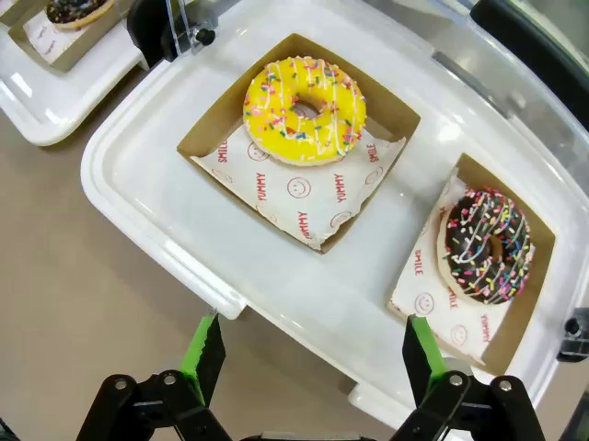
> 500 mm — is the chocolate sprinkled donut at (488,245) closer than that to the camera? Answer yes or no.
yes
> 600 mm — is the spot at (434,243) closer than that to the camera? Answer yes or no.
yes
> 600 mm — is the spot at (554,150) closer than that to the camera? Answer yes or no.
yes
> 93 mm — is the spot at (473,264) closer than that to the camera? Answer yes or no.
no
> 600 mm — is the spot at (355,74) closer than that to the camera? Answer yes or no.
yes
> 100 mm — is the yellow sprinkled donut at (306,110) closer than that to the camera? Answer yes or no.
no
